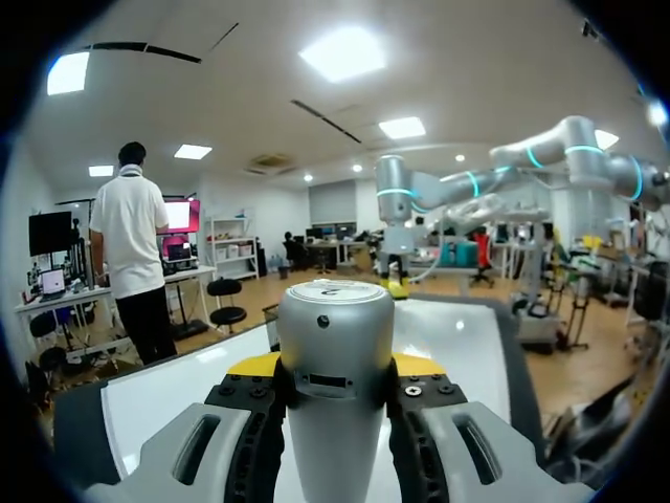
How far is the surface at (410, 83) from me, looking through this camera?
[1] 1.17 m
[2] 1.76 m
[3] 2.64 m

[2]

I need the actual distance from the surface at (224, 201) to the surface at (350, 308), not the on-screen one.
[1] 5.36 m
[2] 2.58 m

[1]

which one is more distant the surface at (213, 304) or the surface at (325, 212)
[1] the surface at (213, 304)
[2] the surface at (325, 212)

[2]

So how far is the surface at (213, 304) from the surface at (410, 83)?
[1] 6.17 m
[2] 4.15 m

[2]

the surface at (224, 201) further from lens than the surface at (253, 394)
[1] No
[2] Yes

[2]

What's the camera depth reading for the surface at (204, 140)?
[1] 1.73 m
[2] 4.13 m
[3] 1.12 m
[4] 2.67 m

[4]

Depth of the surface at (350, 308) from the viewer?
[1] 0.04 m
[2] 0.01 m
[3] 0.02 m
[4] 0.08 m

[4]

